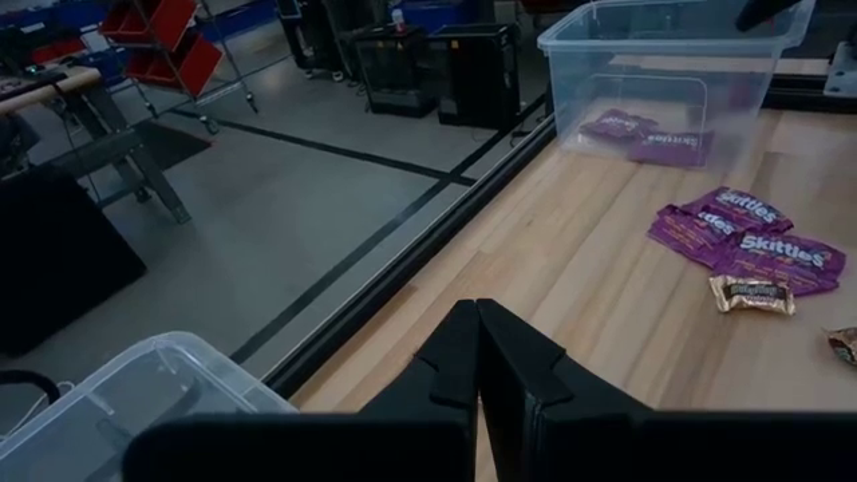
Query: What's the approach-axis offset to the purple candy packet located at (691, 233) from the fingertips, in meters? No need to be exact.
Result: The purple candy packet located at (691, 233): 0.29 m.
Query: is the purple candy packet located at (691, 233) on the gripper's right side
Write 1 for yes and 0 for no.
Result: 1
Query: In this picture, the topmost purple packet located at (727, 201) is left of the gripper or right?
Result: Pretty sure it's right.
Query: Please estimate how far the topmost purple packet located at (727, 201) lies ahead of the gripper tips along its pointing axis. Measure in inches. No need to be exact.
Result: 13 in forward.
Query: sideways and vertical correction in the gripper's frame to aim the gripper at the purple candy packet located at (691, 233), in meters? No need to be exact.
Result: It's 0.24 m right and 0.07 m down in the gripper's frame.
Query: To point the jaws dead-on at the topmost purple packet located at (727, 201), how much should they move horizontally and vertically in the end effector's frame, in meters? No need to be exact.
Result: Shift 0.28 m right and 0.05 m down.
